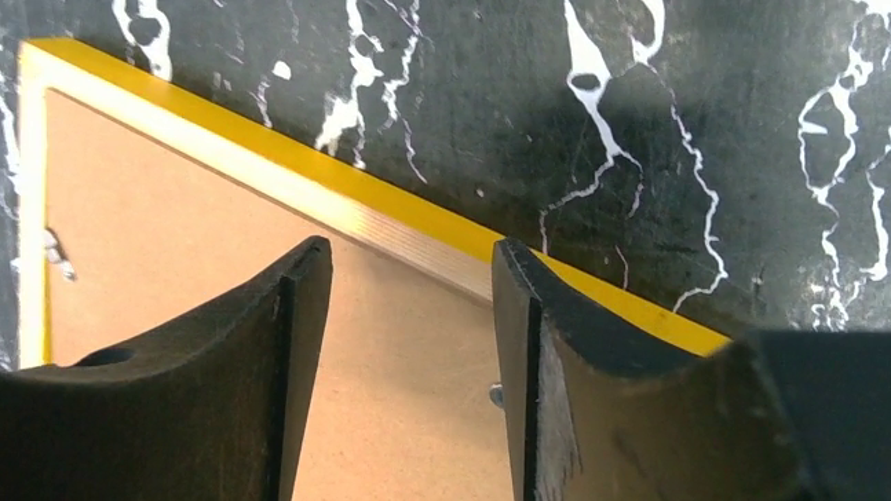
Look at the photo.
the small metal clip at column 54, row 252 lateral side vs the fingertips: left
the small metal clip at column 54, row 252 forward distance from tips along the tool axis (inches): 1.9
